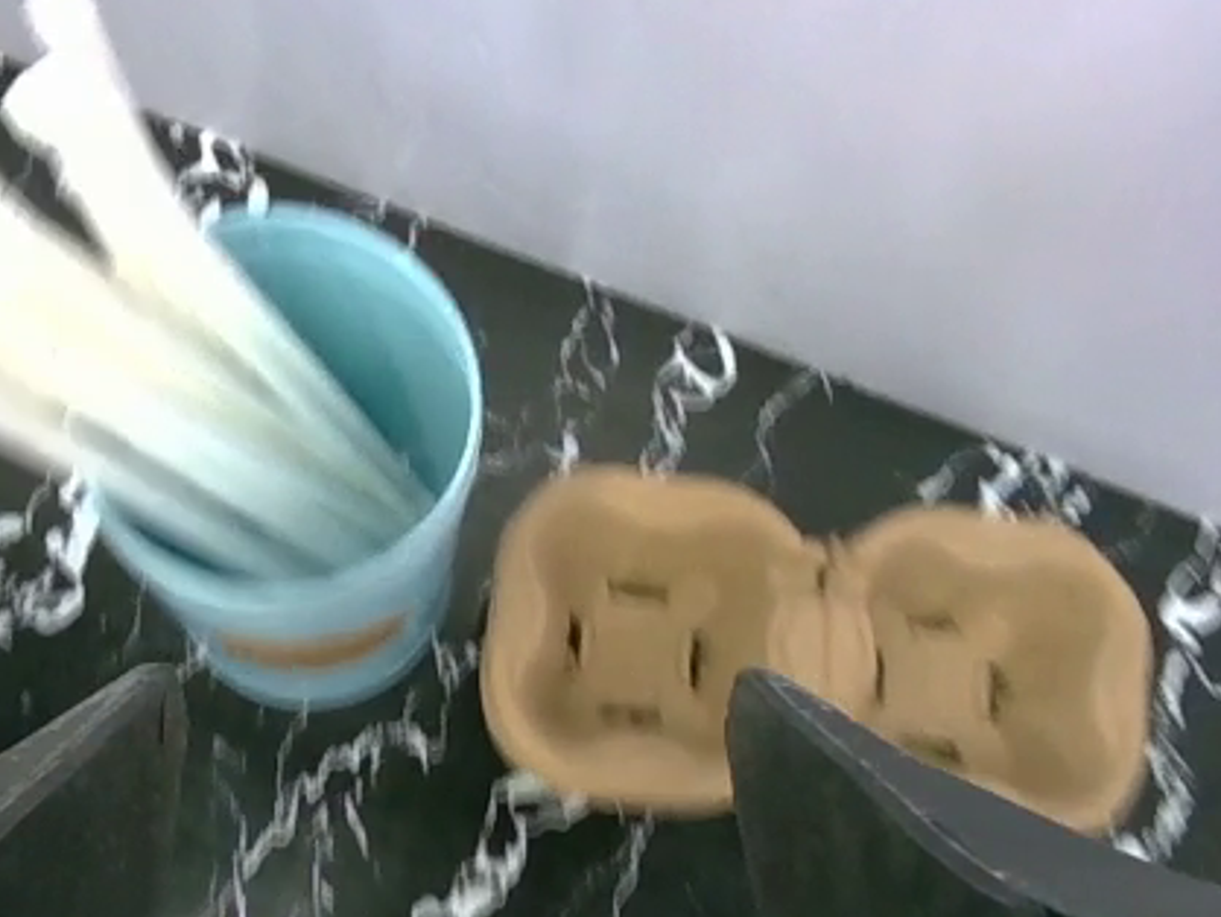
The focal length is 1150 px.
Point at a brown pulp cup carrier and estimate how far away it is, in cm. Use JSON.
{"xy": [977, 638], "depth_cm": 41.1}
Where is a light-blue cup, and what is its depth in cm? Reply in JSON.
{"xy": [334, 638], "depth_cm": 31.9}
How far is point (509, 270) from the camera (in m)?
0.48
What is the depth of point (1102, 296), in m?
0.37
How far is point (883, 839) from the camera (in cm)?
9.6
